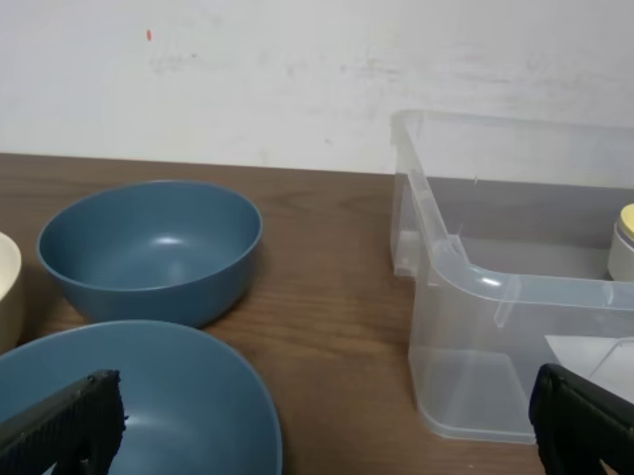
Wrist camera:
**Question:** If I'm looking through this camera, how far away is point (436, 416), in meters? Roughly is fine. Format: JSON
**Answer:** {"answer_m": 0.26}

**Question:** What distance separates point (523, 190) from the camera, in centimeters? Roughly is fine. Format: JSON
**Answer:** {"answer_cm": 44}

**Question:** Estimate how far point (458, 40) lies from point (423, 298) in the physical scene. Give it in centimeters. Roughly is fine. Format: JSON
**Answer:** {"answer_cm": 40}

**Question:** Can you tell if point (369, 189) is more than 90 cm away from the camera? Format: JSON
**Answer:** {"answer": false}

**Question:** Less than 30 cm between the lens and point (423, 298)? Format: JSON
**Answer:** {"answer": true}

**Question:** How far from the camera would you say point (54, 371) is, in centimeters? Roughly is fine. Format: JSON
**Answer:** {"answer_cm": 24}

